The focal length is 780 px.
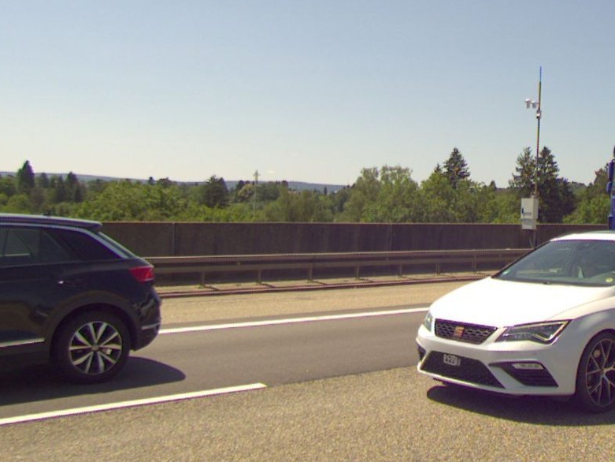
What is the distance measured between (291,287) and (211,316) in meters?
4.62

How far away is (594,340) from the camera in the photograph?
5.88 meters

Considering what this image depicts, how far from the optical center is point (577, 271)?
308 inches

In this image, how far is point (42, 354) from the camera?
7.35 metres

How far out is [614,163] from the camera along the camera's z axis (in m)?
16.6

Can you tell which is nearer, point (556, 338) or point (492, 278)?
point (556, 338)

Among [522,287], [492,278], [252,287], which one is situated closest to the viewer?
[522,287]

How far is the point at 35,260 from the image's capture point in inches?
290

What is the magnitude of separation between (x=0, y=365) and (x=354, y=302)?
26.9ft

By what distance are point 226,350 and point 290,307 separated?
4.86 metres

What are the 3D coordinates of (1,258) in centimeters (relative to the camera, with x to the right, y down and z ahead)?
(-311, 27, 859)

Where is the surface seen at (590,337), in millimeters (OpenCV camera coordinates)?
(2207, 807, 5875)

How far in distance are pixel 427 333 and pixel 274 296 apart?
9.30 metres

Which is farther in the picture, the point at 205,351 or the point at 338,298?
the point at 338,298

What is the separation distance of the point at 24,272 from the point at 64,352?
0.79m

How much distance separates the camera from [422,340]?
22.1 ft

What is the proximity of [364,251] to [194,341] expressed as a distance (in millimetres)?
9129

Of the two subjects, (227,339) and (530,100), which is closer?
(227,339)

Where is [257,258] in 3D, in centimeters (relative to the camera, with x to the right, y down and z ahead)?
(-103, 55, 1710)

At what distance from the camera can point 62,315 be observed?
25.0ft

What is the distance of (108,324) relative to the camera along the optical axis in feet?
25.1

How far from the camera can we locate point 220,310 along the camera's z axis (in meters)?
13.6

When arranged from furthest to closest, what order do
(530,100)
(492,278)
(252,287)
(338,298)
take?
1. (530,100)
2. (252,287)
3. (338,298)
4. (492,278)
